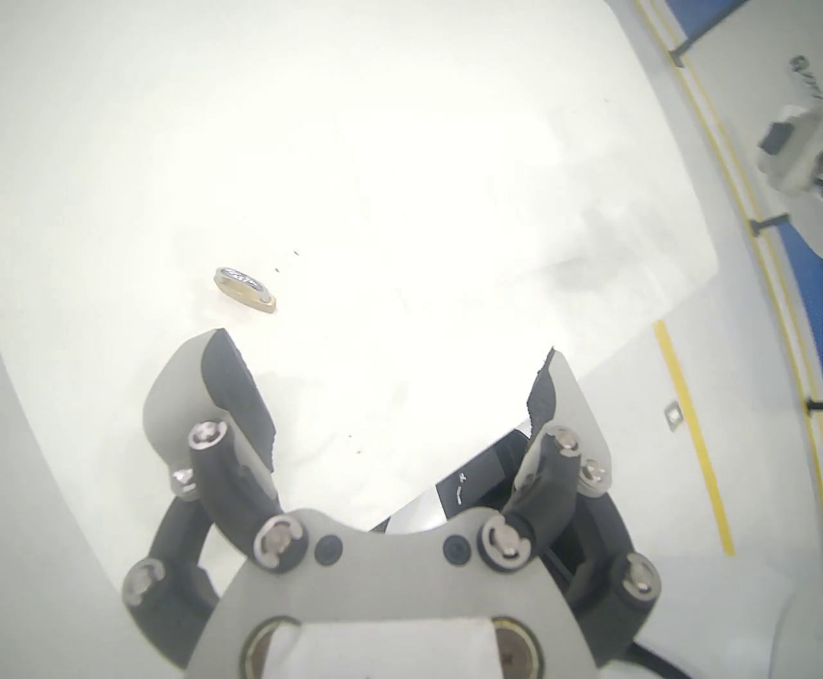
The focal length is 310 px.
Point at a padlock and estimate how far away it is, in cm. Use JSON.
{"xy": [245, 290], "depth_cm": 23.1}
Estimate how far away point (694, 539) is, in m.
1.451
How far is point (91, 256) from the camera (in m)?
0.221
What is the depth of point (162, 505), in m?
0.221
